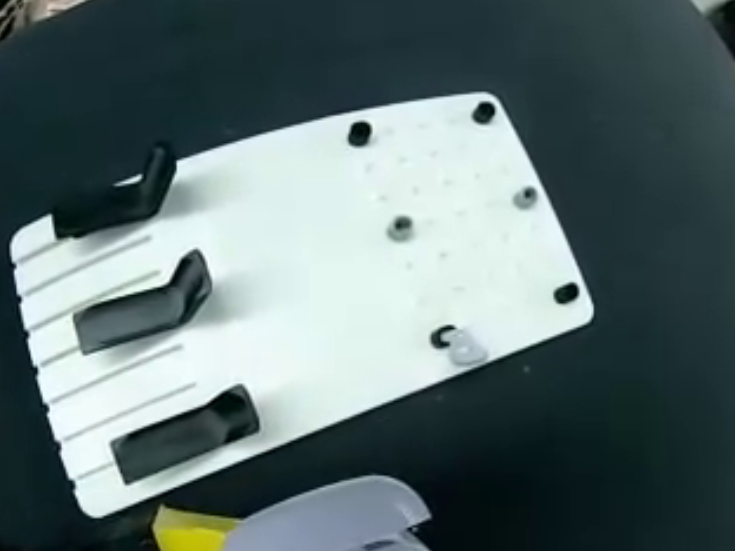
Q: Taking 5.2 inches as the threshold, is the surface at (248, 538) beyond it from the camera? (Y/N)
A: N
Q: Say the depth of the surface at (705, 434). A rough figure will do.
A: Maybe 11 inches.
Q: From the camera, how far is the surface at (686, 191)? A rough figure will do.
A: Roughly 13 inches.
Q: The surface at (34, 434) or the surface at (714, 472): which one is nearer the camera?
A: The surface at (34, 434) sits closer.
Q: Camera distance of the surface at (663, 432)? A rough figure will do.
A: 11 inches from the camera.
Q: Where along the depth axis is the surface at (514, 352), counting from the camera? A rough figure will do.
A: I'd estimate 10 inches.
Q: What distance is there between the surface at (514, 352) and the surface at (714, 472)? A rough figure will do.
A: roughly 7 inches
